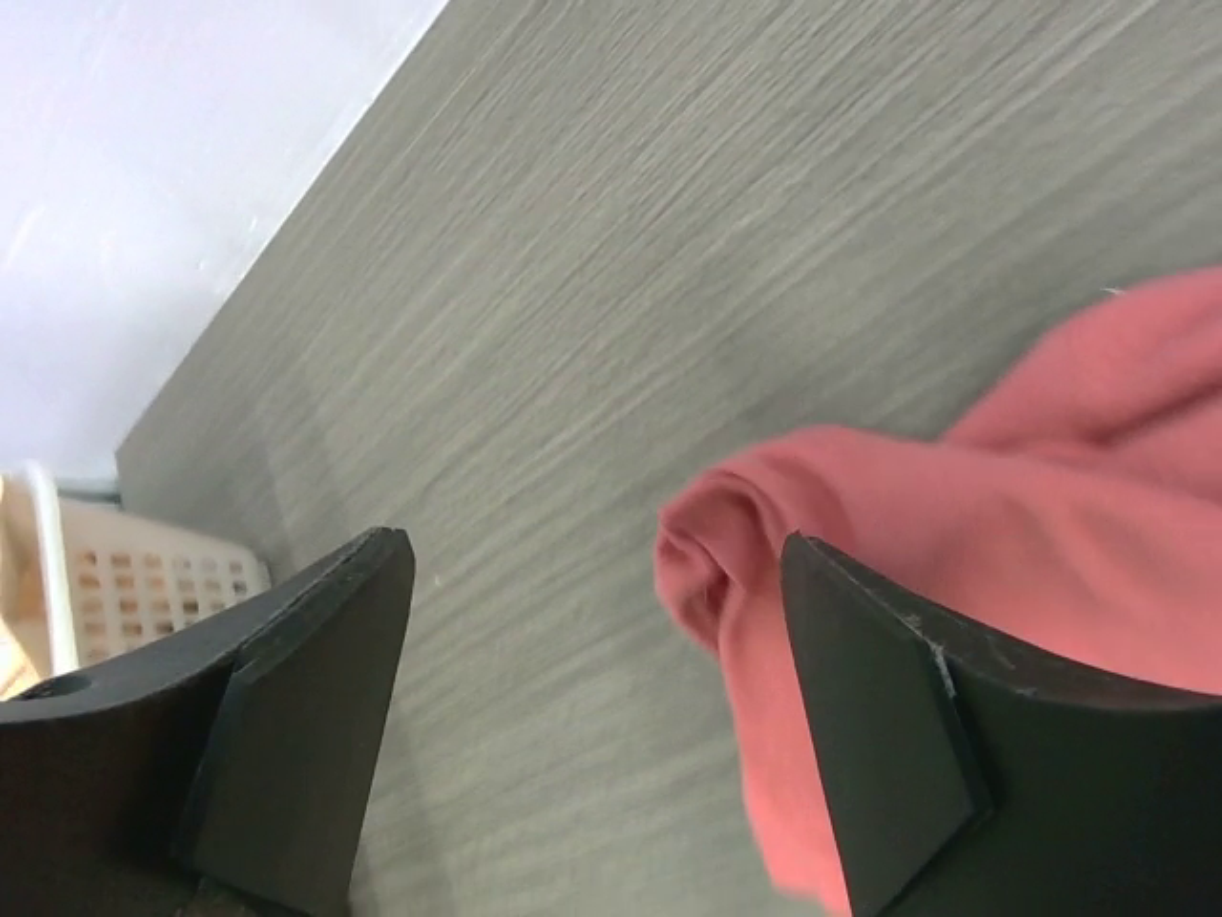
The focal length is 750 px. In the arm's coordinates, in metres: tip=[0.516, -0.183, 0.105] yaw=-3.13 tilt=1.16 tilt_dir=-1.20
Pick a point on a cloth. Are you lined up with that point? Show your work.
Cloth: pixel (1058, 520)
Where the gripper would land if lowered vertically: (754, 560)
Gap right in the image ≈ 0.072 m
Gap up in the image ≈ 0.008 m
Image right, in the arm's axes = (cos(yaw), sin(yaw)) = (cos(-3.13), sin(-3.13)) = (-1.000, -0.012)
Image up, in the arm's axes = (-sin(yaw), cos(yaw)) = (0.012, -1.000)
Move = gap right · image right + gap up · image up = 0.072 · (-1.000, -0.012) + 0.008 · (0.012, -1.000) = (-0.072, -0.009) m
Goal = tip + move = (0.516, -0.183) + (-0.072, -0.009) = (0.444, -0.192) m
Distance to move = √((-0.072)² + (-0.009)²) = 0.073 m
Lined up (within 0.02 m)? 0.073 ≥ 0.02, so no
